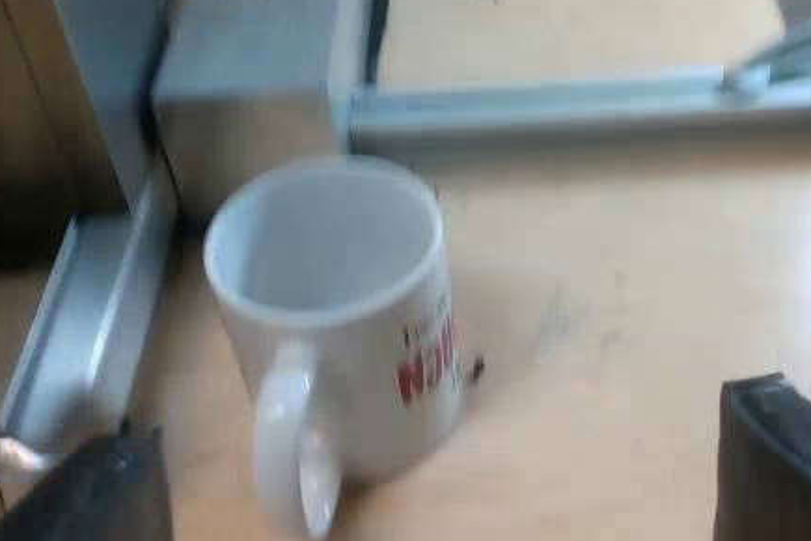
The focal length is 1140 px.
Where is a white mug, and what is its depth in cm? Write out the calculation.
Pixel: (327, 271)
Endpoints: (304, 160), (377, 480)
Size in the image = √((377 − 304)² + (480 − 160)²) = 328 px
Physical size ≈ 12.0 cm
Depth = focal length × physical size / size in the image = 1140 × 12.0 / 328 = 41.7 cm
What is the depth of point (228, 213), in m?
0.398
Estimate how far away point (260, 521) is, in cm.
41.4
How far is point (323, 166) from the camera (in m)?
0.415
